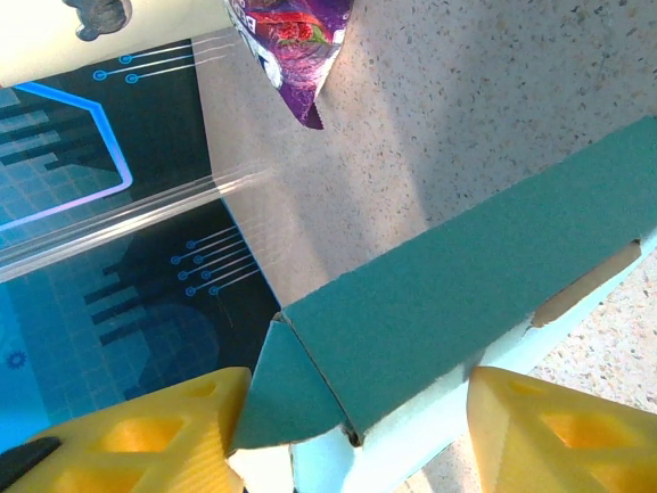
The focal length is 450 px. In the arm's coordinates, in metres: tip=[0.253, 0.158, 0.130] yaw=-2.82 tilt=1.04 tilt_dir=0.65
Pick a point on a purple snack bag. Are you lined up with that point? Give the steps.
Purple snack bag: pixel (288, 8)
Spot straight below the gripper: (361, 389)
Gap right in the image ≈ -0.220 m
Gap up in the image ≈ 0.007 m
Image right, in the arm's axes = (cos(yaw), sin(yaw)) = (cos(-2.82), sin(-2.82)) = (-0.949, -0.316)
Image up, in the arm's axes = (-sin(yaw), cos(yaw)) = (0.316, -0.949)
Move = gap right · image right + gap up · image up = -0.220 · (-0.949, -0.316) + 0.007 · (0.316, -0.949) = (0.211, 0.063) m
New position = tip + move = (0.253, 0.158) + (0.211, 0.063) = (0.464, 0.221) m
Length of the move = √(0.211² + 0.063²) = 0.220 m
Lined up (within 0.02 m)? 0.220 ≥ 0.02, so no
